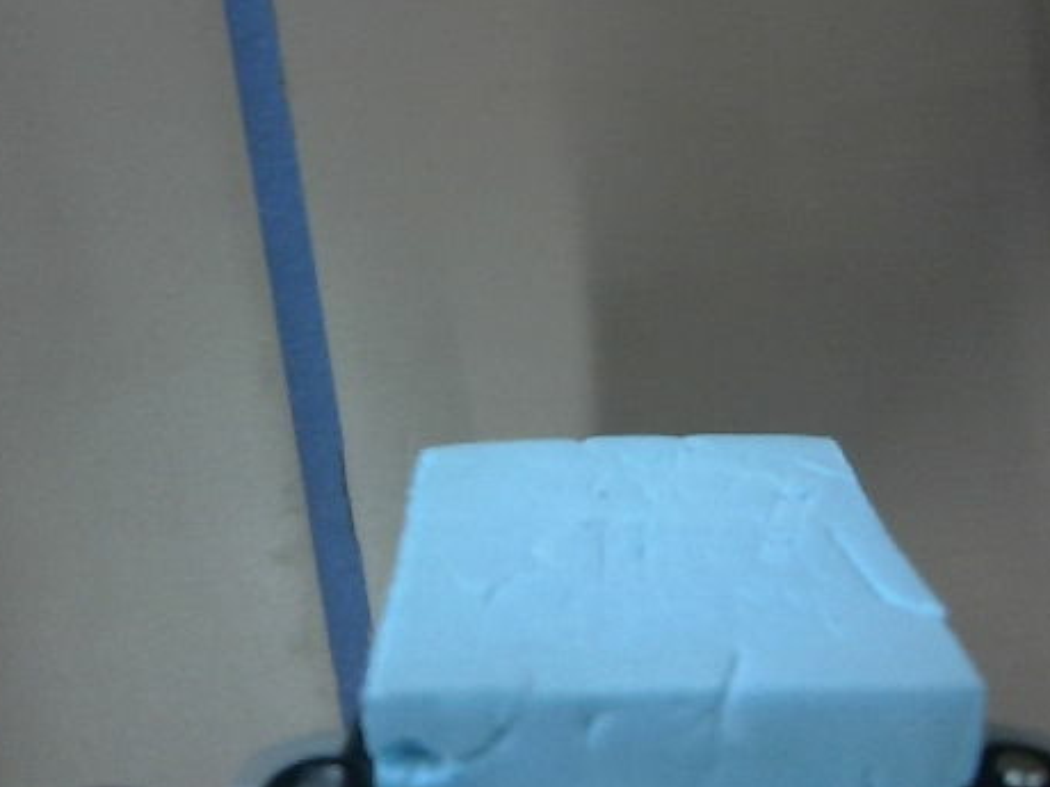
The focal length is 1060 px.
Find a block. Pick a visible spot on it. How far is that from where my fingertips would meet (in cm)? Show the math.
Where the fingertips would meet: at (632, 667), depth ≈ 16.0 cm
Block: at (644, 633), depth ≈ 10.8 cm
Forward = object depth − fingertip depth = 10.8 − 16.0 = -5.2 cm
Right of the fingertips ≈ -0.3 cm
Down from the fingertips ≈ -2.2 cm
Straight-line distance = √(forward² + right² + down²) = √((-5.2)² + (-0.3)² + (-2.2)²) = 5.7 cm
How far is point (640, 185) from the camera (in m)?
0.213
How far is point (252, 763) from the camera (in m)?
0.233
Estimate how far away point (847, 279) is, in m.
0.213
